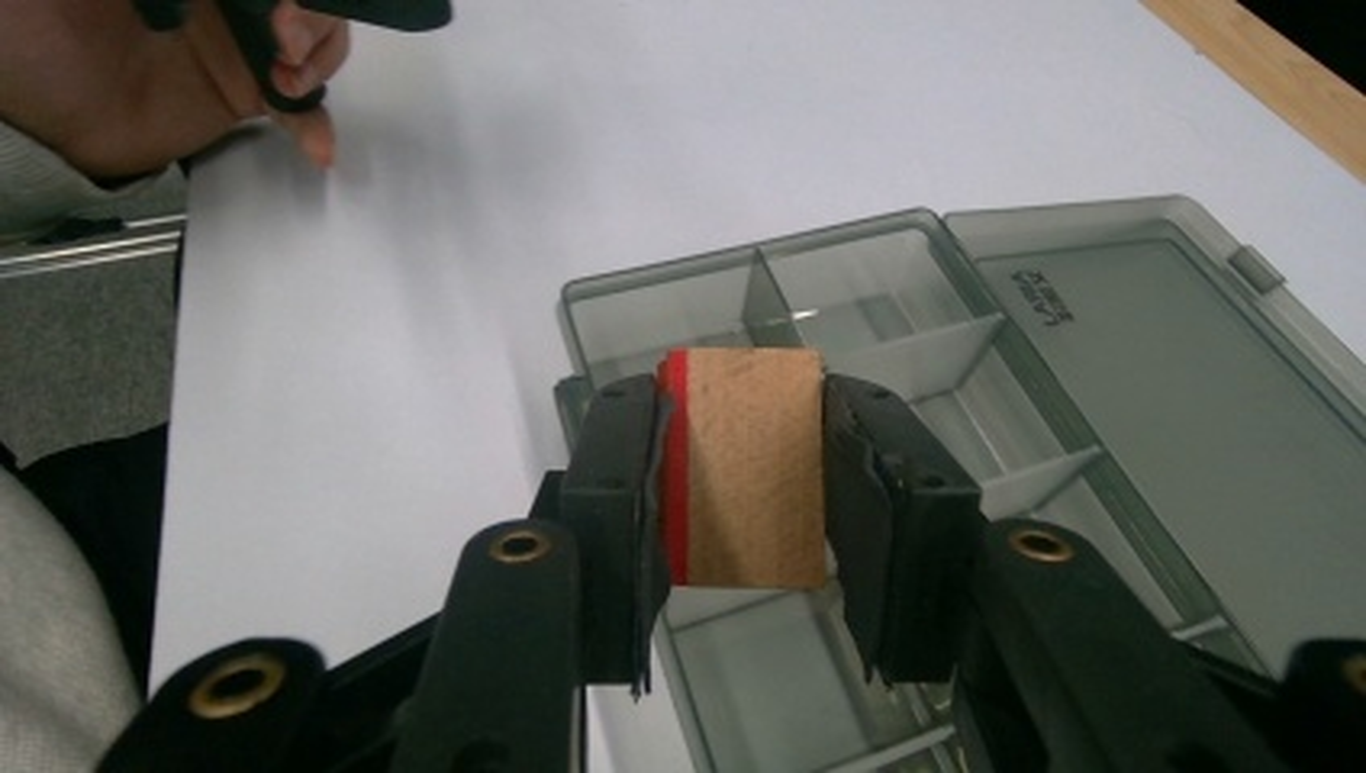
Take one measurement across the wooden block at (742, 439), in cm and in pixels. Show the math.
Physical size ≈ 3.0 cm
Edges: (742, 349), (742, 584)
Apparent size = 584 - 349 = 235 px
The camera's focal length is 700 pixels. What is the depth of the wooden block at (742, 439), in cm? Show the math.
Depth = focal length * physical size / apparent size = 700 * 3.0 / 235 = 8.9 cm
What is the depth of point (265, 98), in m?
0.269
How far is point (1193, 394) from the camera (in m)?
0.247
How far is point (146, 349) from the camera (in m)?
0.965
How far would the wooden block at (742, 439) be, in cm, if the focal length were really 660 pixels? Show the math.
Depth = focal length * physical size / apparent size = 660 * 3.0 / 235 = 8.4 cm
